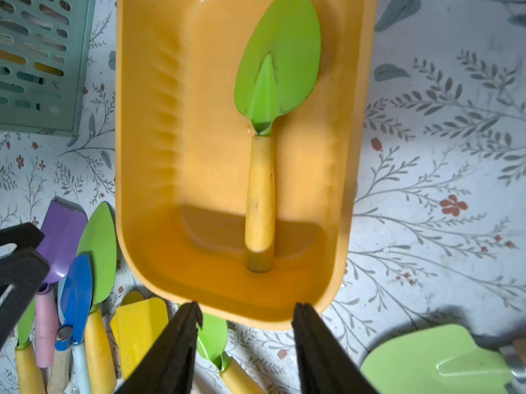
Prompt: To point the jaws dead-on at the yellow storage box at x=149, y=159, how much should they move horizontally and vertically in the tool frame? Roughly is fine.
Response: Left: 85 mm / up: 17 mm

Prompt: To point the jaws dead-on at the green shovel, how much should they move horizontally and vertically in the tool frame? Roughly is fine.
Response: Right: 8 mm / up: 10 mm

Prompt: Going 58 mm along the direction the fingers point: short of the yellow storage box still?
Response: Yes

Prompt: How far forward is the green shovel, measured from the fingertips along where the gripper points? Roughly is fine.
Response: 97 mm

